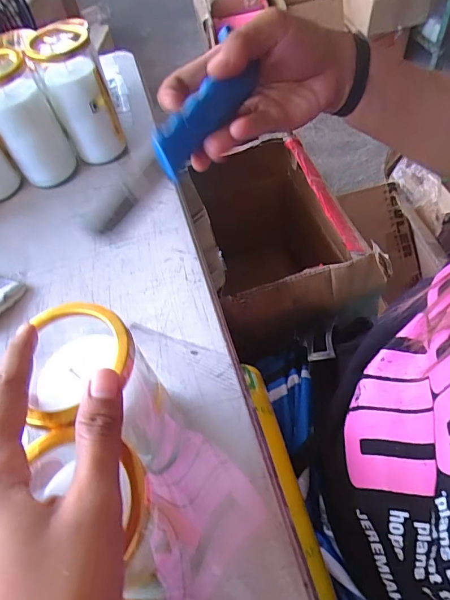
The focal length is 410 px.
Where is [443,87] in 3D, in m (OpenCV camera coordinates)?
(0.191, -0.185, 0.356)

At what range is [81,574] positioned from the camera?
12.9 centimetres

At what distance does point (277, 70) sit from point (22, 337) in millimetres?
245

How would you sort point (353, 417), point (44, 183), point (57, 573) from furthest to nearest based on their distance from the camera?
1. point (44, 183)
2. point (353, 417)
3. point (57, 573)

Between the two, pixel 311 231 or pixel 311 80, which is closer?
pixel 311 80

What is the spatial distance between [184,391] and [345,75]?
0.286 m

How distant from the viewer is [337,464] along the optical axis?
0.342 metres

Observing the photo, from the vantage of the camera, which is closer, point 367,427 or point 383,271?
point 367,427

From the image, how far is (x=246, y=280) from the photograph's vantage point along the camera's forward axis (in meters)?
1.051

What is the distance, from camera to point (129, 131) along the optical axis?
557 millimetres

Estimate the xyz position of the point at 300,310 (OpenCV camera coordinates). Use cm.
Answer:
(9.5, 1.3, 51.1)

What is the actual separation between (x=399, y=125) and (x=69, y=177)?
1.282 ft

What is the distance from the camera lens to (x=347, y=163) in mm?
1557

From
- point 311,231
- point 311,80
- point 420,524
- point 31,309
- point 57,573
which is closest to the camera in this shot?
point 57,573

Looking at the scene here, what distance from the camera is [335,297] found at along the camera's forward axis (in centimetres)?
52.0

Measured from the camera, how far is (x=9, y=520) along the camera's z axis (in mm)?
136

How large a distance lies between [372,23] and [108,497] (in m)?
2.012

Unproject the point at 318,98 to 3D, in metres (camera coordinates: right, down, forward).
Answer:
(0.073, -0.156, 0.317)

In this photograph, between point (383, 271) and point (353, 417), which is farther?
point (383, 271)

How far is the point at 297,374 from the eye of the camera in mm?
462

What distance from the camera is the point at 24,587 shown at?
12.2 centimetres

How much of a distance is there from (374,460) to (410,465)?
27mm

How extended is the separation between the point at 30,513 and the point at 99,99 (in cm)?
45.5
